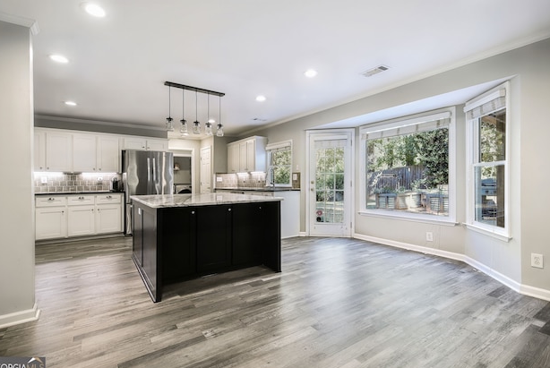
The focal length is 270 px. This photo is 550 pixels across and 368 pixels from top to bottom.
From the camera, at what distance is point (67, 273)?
3236 mm

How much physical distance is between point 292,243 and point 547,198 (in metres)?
3.27

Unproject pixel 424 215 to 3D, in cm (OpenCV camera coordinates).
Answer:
(231, 48, 421)

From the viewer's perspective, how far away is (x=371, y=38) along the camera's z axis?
2.55 meters

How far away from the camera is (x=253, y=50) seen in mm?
2787

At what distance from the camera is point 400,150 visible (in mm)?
4515

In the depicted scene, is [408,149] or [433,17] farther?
[408,149]

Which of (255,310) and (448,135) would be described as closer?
(255,310)

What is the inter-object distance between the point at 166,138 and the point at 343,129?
166 inches

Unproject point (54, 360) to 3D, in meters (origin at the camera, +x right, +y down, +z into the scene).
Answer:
(-1.35, 1.08, 1.67)

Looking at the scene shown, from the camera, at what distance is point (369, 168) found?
4.96 meters

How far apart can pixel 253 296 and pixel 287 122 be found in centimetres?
417

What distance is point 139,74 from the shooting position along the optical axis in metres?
3.38

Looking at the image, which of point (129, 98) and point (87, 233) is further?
point (87, 233)

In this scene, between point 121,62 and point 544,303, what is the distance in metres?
4.81

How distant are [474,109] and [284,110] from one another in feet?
9.80

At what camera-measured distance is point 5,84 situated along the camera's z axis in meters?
2.08

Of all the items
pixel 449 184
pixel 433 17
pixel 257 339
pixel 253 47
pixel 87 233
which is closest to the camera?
pixel 257 339

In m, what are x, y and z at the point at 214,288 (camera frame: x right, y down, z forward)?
(-0.62, 1.07, 2.79)

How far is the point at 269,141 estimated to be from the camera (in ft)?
21.5

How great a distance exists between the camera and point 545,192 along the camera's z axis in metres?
2.51

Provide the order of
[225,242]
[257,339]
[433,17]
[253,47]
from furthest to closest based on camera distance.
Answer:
[225,242]
[253,47]
[433,17]
[257,339]

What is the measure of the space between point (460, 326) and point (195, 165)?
7754 millimetres
